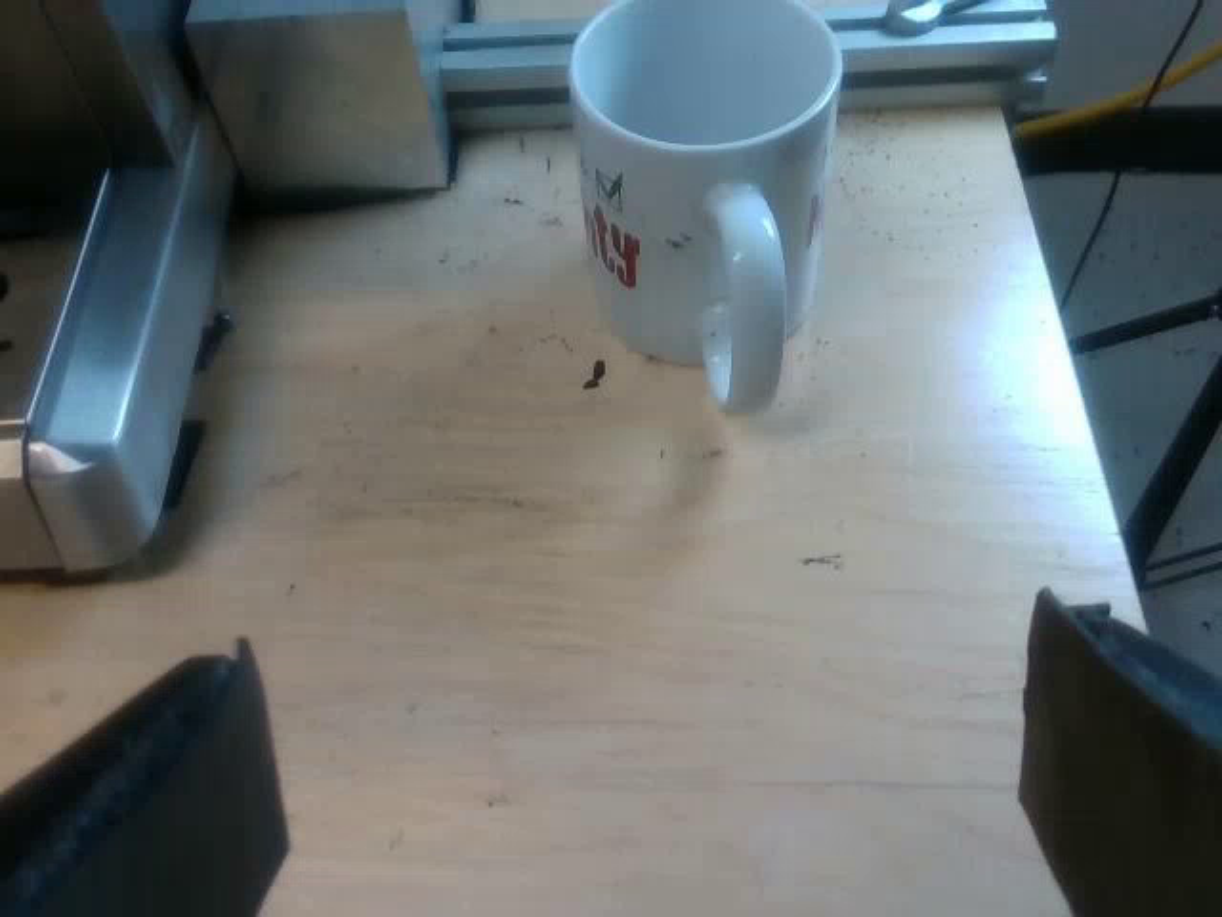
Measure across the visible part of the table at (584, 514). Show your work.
Physical size ≈ 29.9 cm
Endpoints: (182, 514), (1110, 514)
Size in pixels = 1110 − 182 = 928 px
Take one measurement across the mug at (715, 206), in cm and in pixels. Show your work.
Physical size ≈ 7.8 cm
Endpoints: (583, 206), (823, 206)
Size in pixels = 823 − 583 = 240 px
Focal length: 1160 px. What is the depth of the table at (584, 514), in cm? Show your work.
Distance from the camera = focal length × physical size ÷ size in pixels = 1160 × 29.9 ÷ 928 = 37.4 cm
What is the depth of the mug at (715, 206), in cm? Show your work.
Distance from the camera = focal length × physical size ÷ size in pixels = 1160 × 7.8 ÷ 240 = 37.7 cm
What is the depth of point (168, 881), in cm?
8.5
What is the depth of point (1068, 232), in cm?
163.7
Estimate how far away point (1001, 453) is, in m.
0.39
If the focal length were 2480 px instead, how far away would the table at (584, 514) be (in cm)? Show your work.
Distance from the camera = focal length × physical size ÷ size in pixels = 2480 × 29.9 ÷ 928 = 79.9 cm
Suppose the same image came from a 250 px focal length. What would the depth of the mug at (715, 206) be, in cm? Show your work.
Distance from the camera = focal length × physical size ÷ size in pixels = 250 × 7.8 ÷ 240 = 8.1 cm
